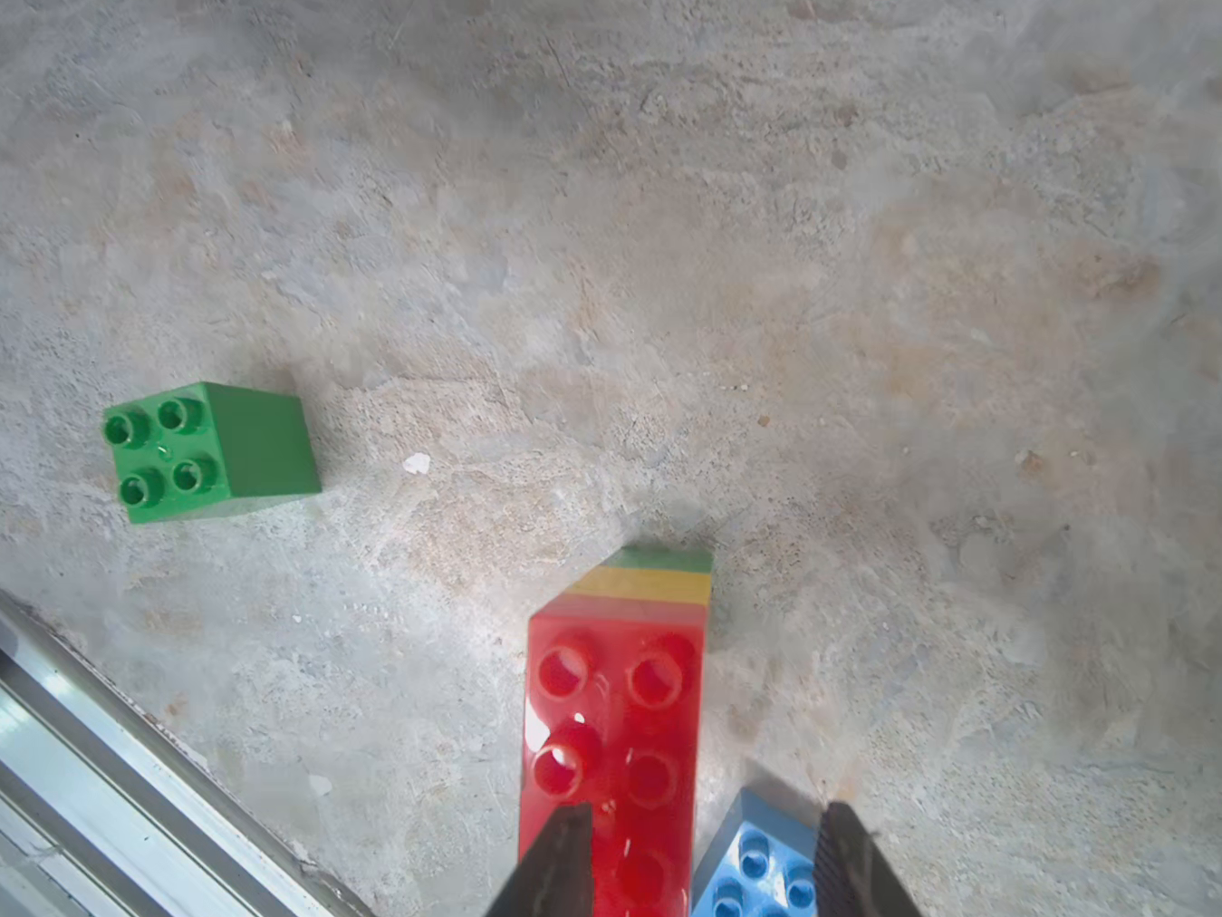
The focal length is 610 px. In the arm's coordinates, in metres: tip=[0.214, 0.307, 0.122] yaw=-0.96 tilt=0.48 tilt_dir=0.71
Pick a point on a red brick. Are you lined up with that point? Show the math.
Red brick: at (614, 754)
Going straight down, the gripper lands at: (723, 648)
Gap right in the image ≈ -0.019 m
Gap up in the image ≈ 0.001 m
Image right, in the arm's axes = (cos(yaw), sin(yaw)) = (cos(-0.96), sin(-0.96)) = (0.574, -0.819)
Image up, in the arm's axes = (-sin(yaw), cos(yaw)) = (0.819, 0.574)
Move = gap right × image right + gap up × image up = -0.019 × (0.574, -0.819) + 0.001 × (0.819, 0.574) = (-0.010, 0.016) m
Goal = tip + move = (0.214, 0.307) + (-0.010, 0.016) = (0.204, 0.323) m
Length of the move = √((-0.010)² + 0.016²) = 0.019 m
Lined up (within 0.02 m)? 0.019 < 0.02, so yes
